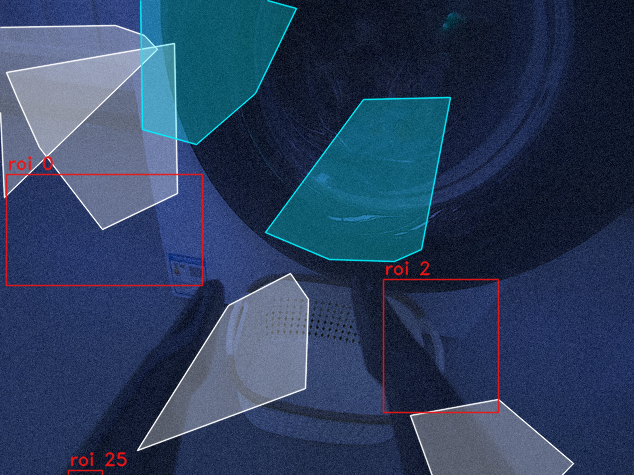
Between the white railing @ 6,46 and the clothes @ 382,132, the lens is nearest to the clothes.
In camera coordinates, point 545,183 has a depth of 37 cm.
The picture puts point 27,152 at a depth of 92 cm.
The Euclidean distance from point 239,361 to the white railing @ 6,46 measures 143 cm.
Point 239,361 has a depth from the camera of 45 cm.
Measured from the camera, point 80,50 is 105 cm away.
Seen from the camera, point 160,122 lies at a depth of 39 cm.
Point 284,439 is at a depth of 46 cm.
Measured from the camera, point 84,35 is 103 cm away.
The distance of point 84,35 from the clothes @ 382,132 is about 120 cm.
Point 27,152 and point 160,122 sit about 90 cm from each other.
